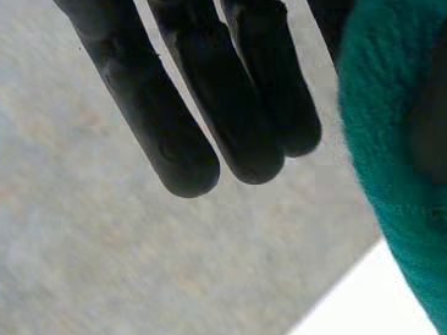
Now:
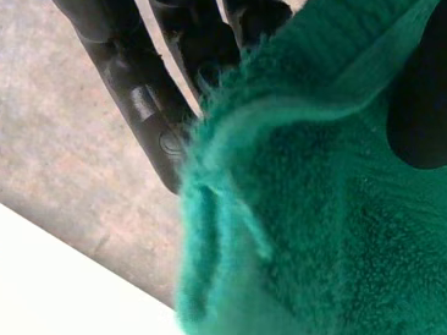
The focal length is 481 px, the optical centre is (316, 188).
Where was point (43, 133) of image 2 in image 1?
[41, 305]
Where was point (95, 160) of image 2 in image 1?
[85, 334]
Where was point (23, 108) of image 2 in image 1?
[29, 281]
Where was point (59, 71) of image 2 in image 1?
[69, 251]
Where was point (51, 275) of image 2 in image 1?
out of view
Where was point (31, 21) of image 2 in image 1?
[54, 207]
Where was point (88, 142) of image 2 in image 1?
[82, 316]
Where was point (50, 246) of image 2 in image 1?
out of view
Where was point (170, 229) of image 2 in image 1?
out of view
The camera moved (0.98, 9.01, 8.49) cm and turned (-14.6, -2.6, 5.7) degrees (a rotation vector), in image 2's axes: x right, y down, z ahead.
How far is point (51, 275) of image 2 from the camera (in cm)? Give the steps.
Match in image 1: out of view, so can't triangulate
Depth by eye ≈ 54.2 cm
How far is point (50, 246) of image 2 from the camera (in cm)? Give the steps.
Match in image 1: out of view, so can't triangulate
Depth by eye ≈ 59.0 cm
